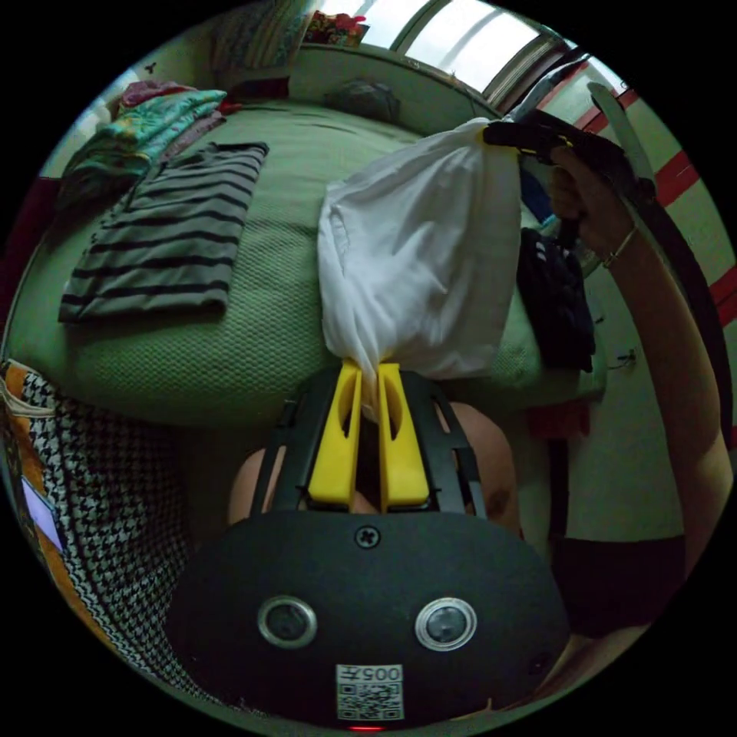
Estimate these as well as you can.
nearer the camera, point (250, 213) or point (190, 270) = point (190, 270)
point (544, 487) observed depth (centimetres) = 111.7
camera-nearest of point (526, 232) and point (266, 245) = point (266, 245)
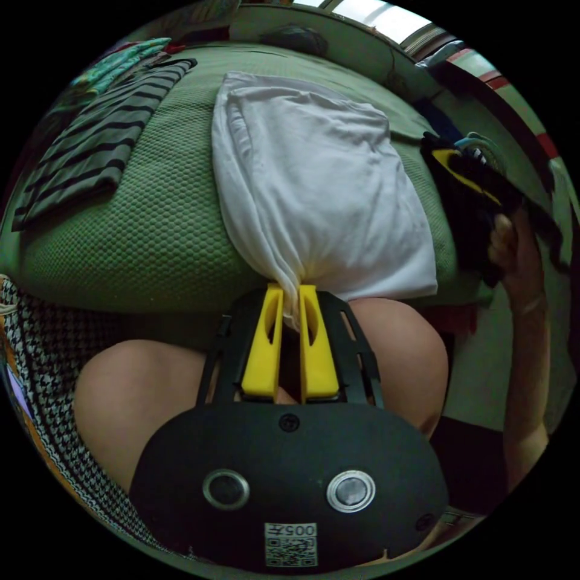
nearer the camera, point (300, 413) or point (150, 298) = point (300, 413)
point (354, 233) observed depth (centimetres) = 17.7
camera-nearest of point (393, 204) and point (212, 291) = point (212, 291)
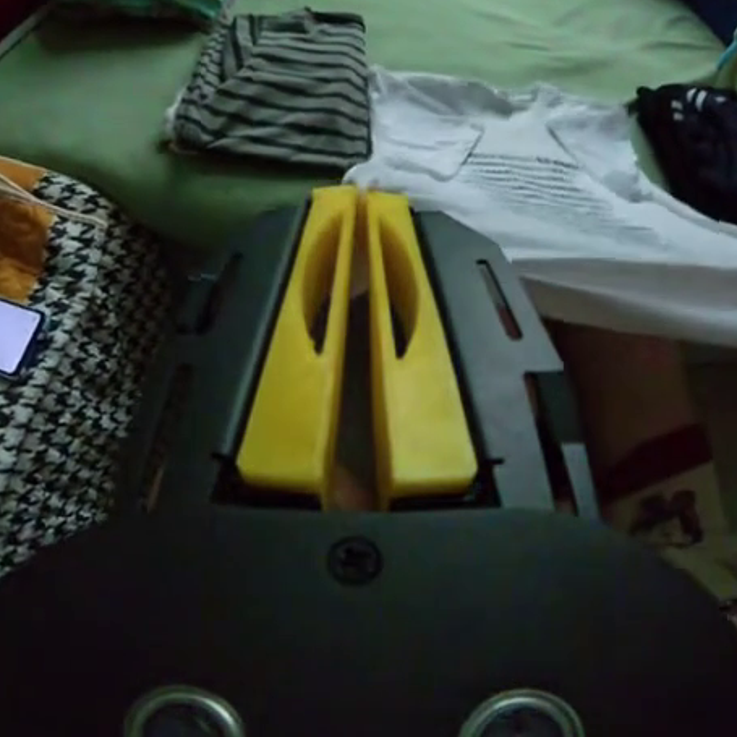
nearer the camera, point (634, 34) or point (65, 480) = point (65, 480)
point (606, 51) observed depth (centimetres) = 91.8
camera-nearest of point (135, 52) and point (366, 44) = point (135, 52)
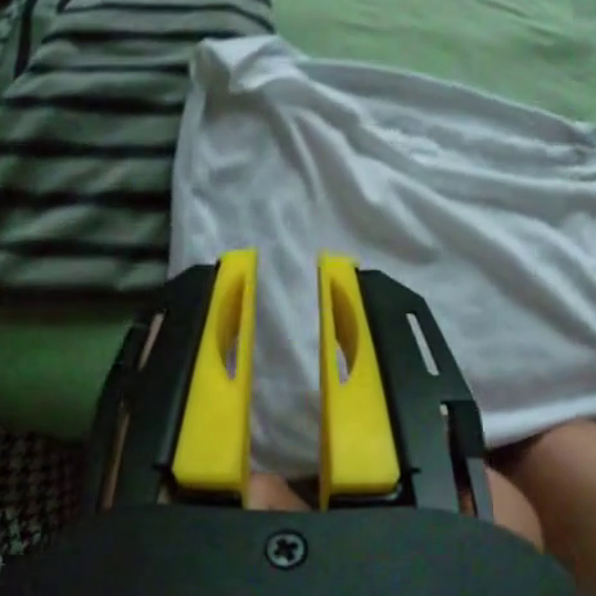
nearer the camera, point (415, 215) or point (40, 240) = point (40, 240)
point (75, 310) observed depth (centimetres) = 23.8
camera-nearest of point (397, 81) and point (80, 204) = point (80, 204)
